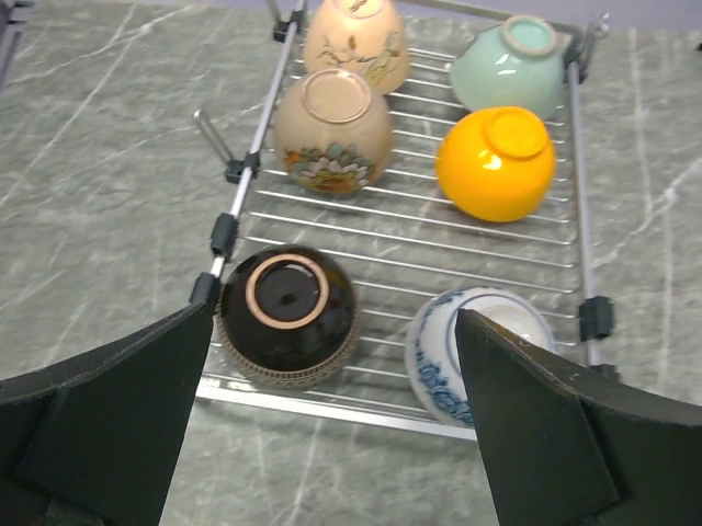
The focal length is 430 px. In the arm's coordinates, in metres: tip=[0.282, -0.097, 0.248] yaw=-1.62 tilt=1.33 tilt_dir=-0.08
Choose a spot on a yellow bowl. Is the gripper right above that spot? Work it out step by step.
Yellow bowl: at (496, 158)
Spot straight below the gripper: (310, 406)
Gap right in the picture ~ 0.141 m
Gap up in the picture ~ 0.188 m
Picture right, in the arm's axes = (cos(yaw), sin(yaw)) = (cos(-1.62), sin(-1.62)) = (-0.049, -0.999)
Picture up, in the arm's axes = (-sin(yaw), cos(yaw)) = (0.999, -0.049)
Move = gap right * picture right + gap up * picture up = 0.141 * (-0.049, -0.999) + 0.188 * (0.999, -0.049) = (0.181, -0.150) m
Target = tip + move = (0.282, -0.097) + (0.181, -0.150) = (0.463, -0.247) m
Length of the move = sqrt(0.181**2 + (-0.150)**2) = 0.235 m
Lined up (within 0.02 m)? 0.235 >= 0.02, so no
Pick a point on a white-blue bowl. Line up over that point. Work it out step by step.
White-blue bowl: at (432, 366)
Spot straight below the gripper: (310, 406)
Gap right in the picture ~ 0.081 m
Gap up in the picture ~ 0.019 m
Picture right, in the arm's axes = (cos(yaw), sin(yaw)) = (cos(-1.62), sin(-1.62)) = (-0.049, -0.999)
Picture up, in the arm's axes = (-sin(yaw), cos(yaw)) = (0.999, -0.049)
Move = gap right * picture right + gap up * picture up = 0.081 * (-0.049, -0.999) + 0.019 * (0.999, -0.049) = (0.015, -0.082) m
Target = tip + move = (0.282, -0.097) + (0.015, -0.082) = (0.297, -0.179) m
Length of the move = sqrt(0.015**2 + (-0.082)**2) = 0.083 m
Lined up to begin with (within 0.02 m)? 0.083 >= 0.02, so no
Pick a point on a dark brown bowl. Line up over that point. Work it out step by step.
Dark brown bowl: at (289, 309)
Spot straight below the gripper: (310, 406)
Gap right in the picture ~ -0.020 m
Gap up in the picture ~ 0.047 m
Picture right, in the arm's axes = (cos(yaw), sin(yaw)) = (cos(-1.62), sin(-1.62)) = (-0.049, -0.999)
Picture up, in the arm's axes = (-sin(yaw), cos(yaw)) = (0.999, -0.049)
Move = gap right * picture right + gap up * picture up = -0.020 * (-0.049, -0.999) + 0.047 * (0.999, -0.049) = (0.048, 0.018) m
Target = tip + move = (0.282, -0.097) + (0.048, 0.018) = (0.330, -0.079) m
Length of the move = sqrt(0.048**2 + 0.018**2) = 0.051 m
Lined up to begin with (within 0.02 m)? 0.051 >= 0.02, so no
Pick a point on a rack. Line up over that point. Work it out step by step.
Rack: at (406, 246)
Spot straight below the gripper: (310, 406)
Gap right in the picture ~ 0.087 m
Gap up in the picture ~ 0.153 m
Picture right, in the arm's axes = (cos(yaw), sin(yaw)) = (cos(-1.62), sin(-1.62)) = (-0.049, -0.999)
Picture up, in the arm's axes = (-sin(yaw), cos(yaw)) = (0.999, -0.049)
Move = gap right * picture right + gap up * picture up = 0.087 * (-0.049, -0.999) + 0.153 * (0.999, -0.049) = (0.149, -0.094) m
Target = tip + move = (0.282, -0.097) + (0.149, -0.094) = (0.431, -0.191) m
Length of the move = sqrt(0.149**2 + (-0.094)**2) = 0.176 m
Lined up to begin with (within 0.02 m)? 0.176 >= 0.02, so no
